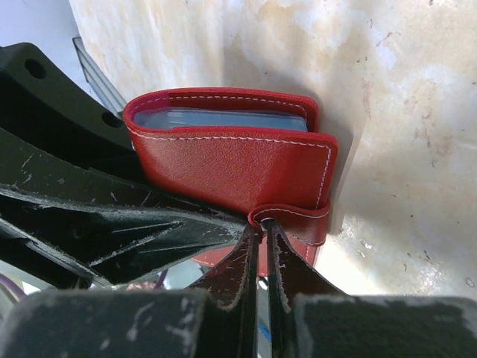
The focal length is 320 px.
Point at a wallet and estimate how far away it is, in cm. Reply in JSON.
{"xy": [254, 171], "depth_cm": 12.6}
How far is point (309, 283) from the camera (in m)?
0.078
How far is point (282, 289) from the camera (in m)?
0.072
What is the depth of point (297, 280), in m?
0.080
